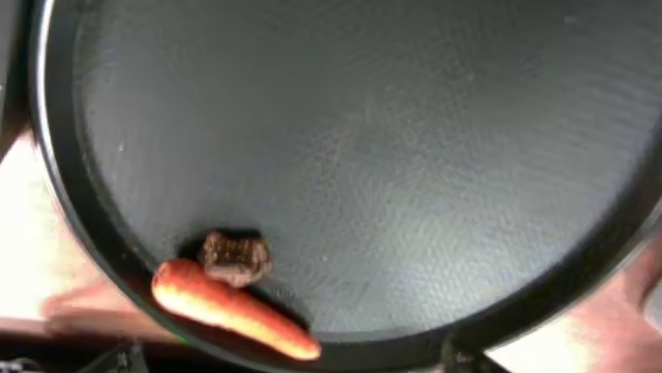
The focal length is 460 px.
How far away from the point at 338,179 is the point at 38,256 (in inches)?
8.18

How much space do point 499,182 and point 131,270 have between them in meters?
0.237

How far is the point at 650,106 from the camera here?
0.881 feet

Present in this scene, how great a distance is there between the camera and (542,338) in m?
0.365

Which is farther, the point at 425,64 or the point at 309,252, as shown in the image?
the point at 309,252

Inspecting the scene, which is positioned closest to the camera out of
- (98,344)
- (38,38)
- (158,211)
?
(38,38)

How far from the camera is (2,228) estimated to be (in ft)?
0.902

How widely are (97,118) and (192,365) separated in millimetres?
198

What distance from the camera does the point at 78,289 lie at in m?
0.305

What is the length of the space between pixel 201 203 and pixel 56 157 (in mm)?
83

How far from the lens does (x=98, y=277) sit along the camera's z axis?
301 millimetres

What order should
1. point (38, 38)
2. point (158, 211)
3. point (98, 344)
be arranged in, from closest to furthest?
1. point (38, 38)
2. point (158, 211)
3. point (98, 344)

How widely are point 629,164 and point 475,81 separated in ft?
0.381

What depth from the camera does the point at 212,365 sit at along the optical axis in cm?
33.9

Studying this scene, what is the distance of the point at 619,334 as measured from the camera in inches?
14.50

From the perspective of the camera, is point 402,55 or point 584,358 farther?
point 584,358

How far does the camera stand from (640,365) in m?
0.391

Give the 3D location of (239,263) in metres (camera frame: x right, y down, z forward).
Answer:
(-0.057, 0.048, 0.277)

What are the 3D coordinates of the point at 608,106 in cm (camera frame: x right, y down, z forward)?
(15.5, -4.4, 26.6)

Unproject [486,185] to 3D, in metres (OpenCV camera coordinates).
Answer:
(0.095, -0.001, 0.285)

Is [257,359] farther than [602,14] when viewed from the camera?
Yes

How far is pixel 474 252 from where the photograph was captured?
312 millimetres

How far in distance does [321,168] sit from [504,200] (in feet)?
0.386
